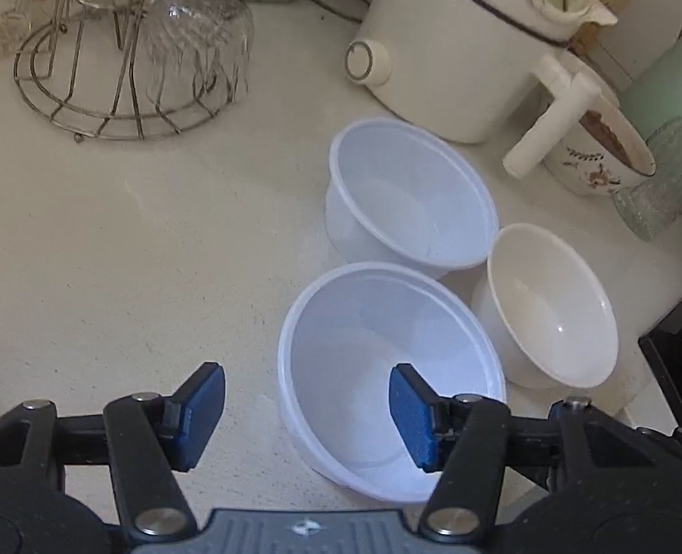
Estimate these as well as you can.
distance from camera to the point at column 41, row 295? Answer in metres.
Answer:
About 0.212 metres from the camera.
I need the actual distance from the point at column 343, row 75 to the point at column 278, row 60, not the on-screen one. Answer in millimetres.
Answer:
Just about 62 millimetres.
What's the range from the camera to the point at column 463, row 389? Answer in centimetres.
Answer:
Its depth is about 25.0 centimetres.
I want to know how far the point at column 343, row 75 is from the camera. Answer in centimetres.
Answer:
Approximately 42.1 centimetres.
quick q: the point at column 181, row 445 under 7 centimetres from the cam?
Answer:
No
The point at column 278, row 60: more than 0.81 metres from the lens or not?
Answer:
No
